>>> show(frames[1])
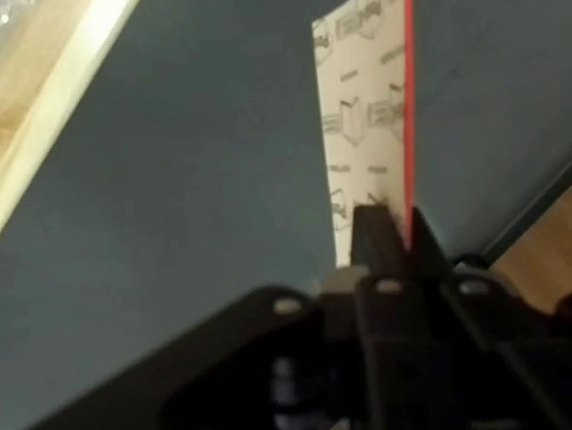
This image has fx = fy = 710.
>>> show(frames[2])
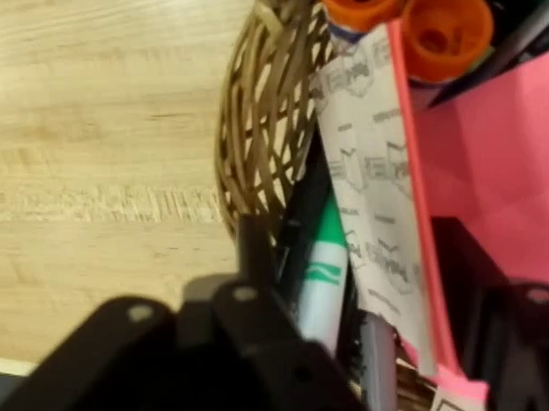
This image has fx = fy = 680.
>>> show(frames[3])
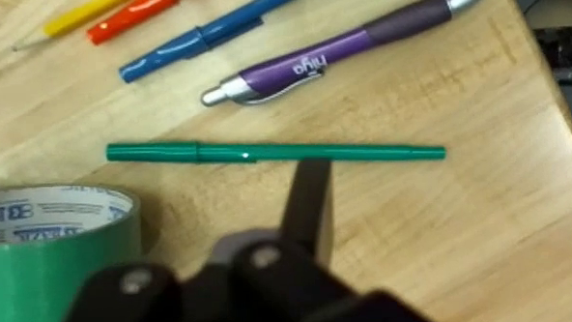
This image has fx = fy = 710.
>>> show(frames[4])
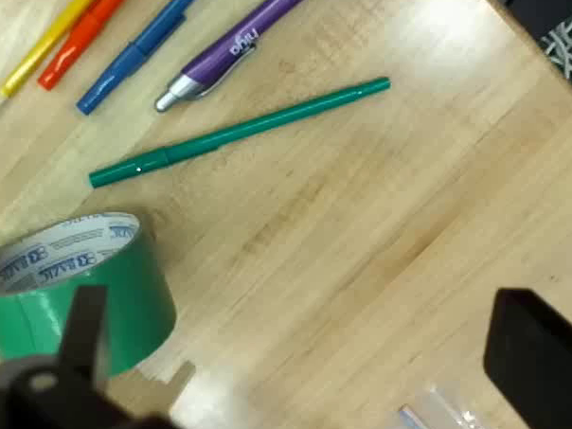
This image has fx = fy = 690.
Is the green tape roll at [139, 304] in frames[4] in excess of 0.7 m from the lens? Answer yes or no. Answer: No
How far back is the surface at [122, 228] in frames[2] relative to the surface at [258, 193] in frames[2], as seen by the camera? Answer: Behind the surface at [258, 193] in frames[2], at a greater camera distance, sits the surface at [122, 228] in frames[2], by 0.19 m.
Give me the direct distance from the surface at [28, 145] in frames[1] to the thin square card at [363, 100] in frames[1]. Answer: In the real scene, the surface at [28, 145] in frames[1] and the thin square card at [363, 100] in frames[1] are separated by 0.23 m, point to point.
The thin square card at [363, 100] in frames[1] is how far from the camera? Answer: The distance between the lens and the thin square card at [363, 100] in frames[1] is 0.17 m.
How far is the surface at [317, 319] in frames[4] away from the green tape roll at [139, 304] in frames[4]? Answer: Taking depth into account, the surface at [317, 319] in frames[4] and the green tape roll at [139, 304] in frames[4] are 0.13 m apart.
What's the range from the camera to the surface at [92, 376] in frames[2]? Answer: In camera coordinates, the surface at [92, 376] in frames[2] has a depth of 0.10 m.
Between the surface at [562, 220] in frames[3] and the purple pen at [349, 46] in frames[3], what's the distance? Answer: The Euclidean distance from the surface at [562, 220] in frames[3] to the purple pen at [349, 46] in frames[3] measures 0.14 m.
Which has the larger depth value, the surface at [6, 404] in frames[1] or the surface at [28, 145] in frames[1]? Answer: Between the surface at [6, 404] in frames[1] and the surface at [28, 145] in frames[1], the more distant from the lens is the surface at [6, 404] in frames[1].
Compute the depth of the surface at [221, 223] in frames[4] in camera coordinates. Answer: From where the picture was taken, the surface at [221, 223] in frames[4] is about 0.36 m away.
